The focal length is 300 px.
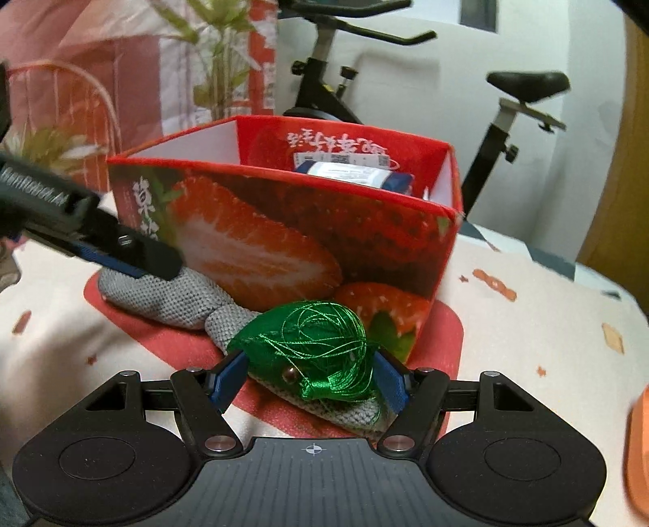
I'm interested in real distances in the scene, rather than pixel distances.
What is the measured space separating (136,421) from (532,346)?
0.997 feet

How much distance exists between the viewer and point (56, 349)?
0.202 metres

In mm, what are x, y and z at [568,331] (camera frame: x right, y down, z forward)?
(278, 53, 238)

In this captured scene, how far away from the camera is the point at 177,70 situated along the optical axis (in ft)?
1.593

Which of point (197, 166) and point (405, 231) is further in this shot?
point (197, 166)

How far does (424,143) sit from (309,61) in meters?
0.706

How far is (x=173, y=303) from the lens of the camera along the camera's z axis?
225 millimetres

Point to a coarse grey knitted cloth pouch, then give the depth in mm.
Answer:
(179,300), 225 mm

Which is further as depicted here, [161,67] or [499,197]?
[499,197]

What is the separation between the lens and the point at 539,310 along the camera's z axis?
0.266m

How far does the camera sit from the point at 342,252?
0.180 metres

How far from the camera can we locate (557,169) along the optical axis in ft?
2.263

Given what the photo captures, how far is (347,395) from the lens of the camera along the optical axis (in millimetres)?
148

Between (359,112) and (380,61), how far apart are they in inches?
9.28

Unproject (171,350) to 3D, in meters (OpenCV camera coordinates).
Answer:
(-0.111, 0.054, 0.218)

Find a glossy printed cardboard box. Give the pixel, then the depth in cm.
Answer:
[284,243], 19.3 cm

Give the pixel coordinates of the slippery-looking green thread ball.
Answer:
(312, 341)

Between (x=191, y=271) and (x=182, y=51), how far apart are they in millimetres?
572

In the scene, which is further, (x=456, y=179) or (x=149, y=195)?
(x=149, y=195)

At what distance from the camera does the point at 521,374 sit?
0.665ft
